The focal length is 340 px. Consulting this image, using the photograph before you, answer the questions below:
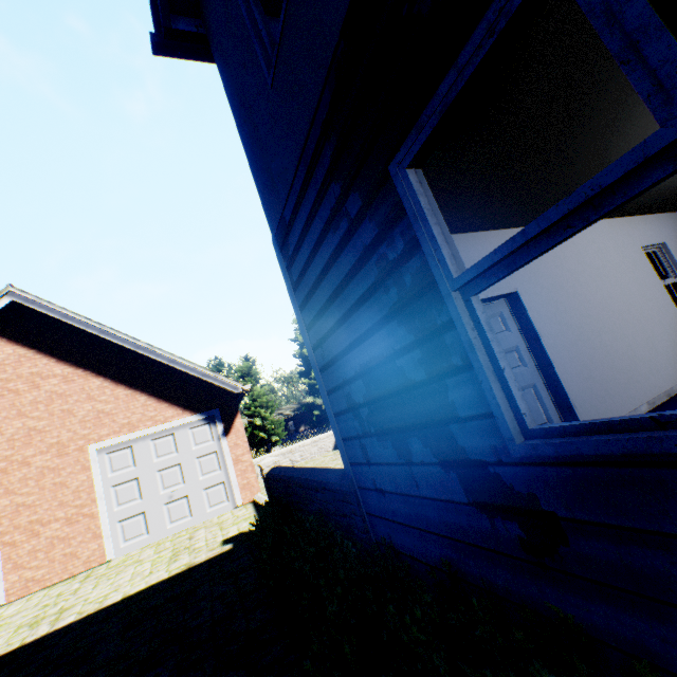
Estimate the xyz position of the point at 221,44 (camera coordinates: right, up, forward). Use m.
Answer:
(-1.41, 3.53, 4.07)

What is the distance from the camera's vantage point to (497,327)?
4816mm

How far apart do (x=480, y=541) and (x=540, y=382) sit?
11.2 ft

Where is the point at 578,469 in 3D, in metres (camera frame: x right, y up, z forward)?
(0.91, -0.50, 1.29)

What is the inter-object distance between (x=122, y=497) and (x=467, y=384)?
10875mm

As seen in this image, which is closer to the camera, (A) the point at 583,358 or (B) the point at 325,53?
(B) the point at 325,53

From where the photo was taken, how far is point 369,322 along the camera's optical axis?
239cm

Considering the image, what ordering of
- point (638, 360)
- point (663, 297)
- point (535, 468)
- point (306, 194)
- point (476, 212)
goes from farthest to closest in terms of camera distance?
1. point (663, 297)
2. point (638, 360)
3. point (476, 212)
4. point (306, 194)
5. point (535, 468)

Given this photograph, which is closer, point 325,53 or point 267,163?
point 325,53

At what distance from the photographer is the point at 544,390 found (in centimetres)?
457

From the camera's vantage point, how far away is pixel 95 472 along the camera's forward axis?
30.3 ft

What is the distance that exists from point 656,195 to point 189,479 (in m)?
12.7

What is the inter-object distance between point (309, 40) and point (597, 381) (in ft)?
17.4

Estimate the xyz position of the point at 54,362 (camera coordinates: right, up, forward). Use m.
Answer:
(-8.14, -0.68, 9.70)

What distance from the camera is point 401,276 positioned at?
6.49 feet

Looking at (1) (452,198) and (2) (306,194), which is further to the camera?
(1) (452,198)

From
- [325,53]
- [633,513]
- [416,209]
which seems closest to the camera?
[633,513]

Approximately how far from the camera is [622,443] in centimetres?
112

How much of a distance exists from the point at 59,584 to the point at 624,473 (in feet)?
38.6

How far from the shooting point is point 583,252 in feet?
19.0

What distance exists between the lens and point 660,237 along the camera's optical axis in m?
7.02

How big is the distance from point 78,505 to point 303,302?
9.67 meters

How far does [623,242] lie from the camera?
6.39 m
